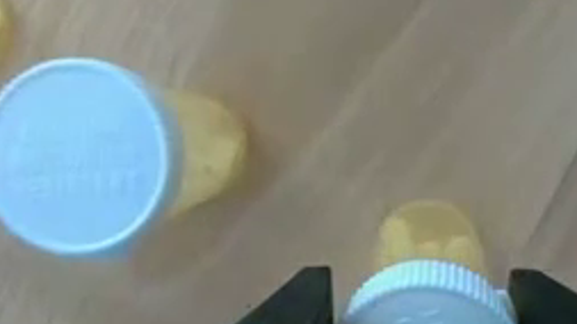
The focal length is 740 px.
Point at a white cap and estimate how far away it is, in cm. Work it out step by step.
Location: (78, 149)
Opposite edges: (79, 60), (79, 254)
Size in the image = 254 - 60 = 194 px
True size ≈ 2.6 cm
Distance = focal length * true size / size in the image = 740 * 2.6 / 194 = 9.9 cm
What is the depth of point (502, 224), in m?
0.155
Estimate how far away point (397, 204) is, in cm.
15.6
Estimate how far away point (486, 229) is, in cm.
15.6
